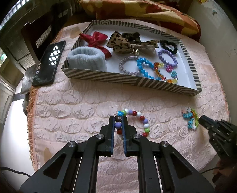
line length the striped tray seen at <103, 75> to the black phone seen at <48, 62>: 0.172 meters.
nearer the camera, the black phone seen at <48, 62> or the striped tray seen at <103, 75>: The striped tray.
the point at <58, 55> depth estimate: 0.191 meters.
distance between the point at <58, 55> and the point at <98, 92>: 0.162 meters.
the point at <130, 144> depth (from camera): 0.071 meters.
